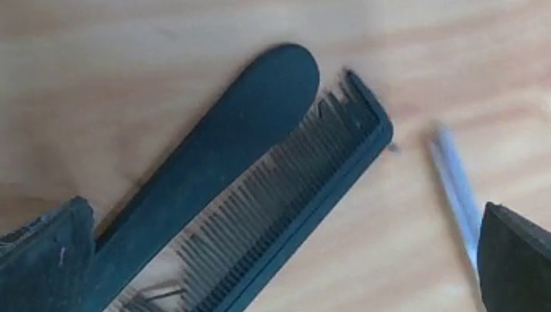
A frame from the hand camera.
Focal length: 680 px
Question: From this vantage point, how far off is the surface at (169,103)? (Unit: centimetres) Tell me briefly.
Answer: The scene depth at the surface at (169,103) is 15.7 centimeters.

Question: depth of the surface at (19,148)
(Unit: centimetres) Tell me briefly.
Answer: The surface at (19,148) sits 14.2 centimeters from the camera.

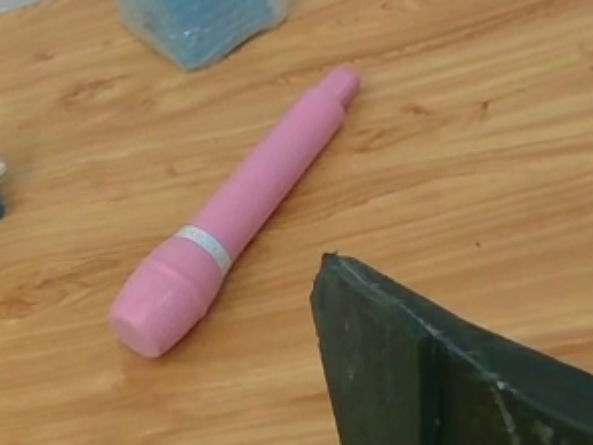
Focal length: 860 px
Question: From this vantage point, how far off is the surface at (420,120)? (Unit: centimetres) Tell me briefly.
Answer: The scene depth at the surface at (420,120) is 56.1 centimeters.

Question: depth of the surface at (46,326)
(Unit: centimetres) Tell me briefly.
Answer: The surface at (46,326) sits 50.6 centimeters from the camera.

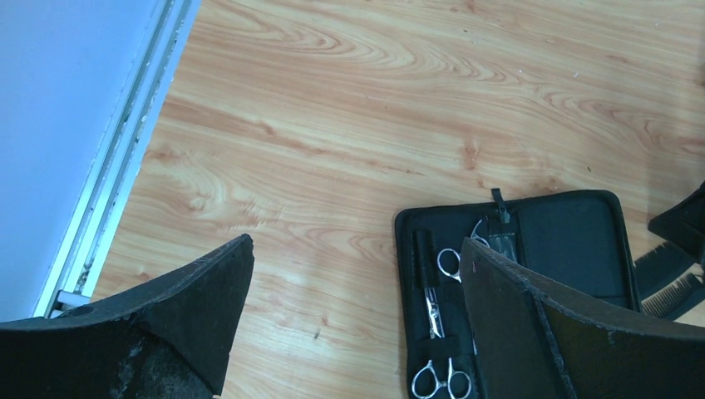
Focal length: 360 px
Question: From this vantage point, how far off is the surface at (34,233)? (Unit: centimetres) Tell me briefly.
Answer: The scene depth at the surface at (34,233) is 33.7 centimeters.

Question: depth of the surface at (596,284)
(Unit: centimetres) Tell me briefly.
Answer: The surface at (596,284) sits 32.7 centimeters from the camera.

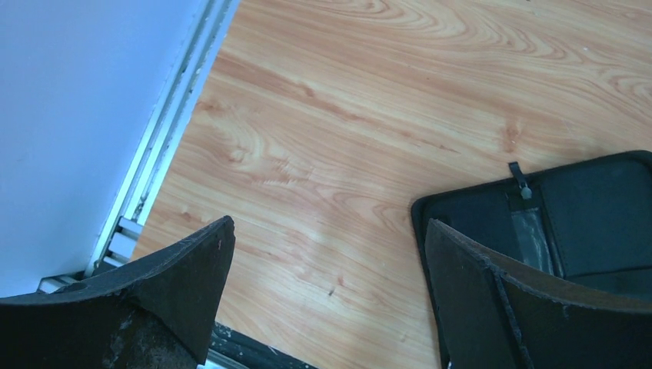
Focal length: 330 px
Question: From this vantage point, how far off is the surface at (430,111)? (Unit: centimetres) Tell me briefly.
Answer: The scene depth at the surface at (430,111) is 33.8 centimeters.

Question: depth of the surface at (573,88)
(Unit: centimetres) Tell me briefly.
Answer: The surface at (573,88) sits 32.7 centimeters from the camera.

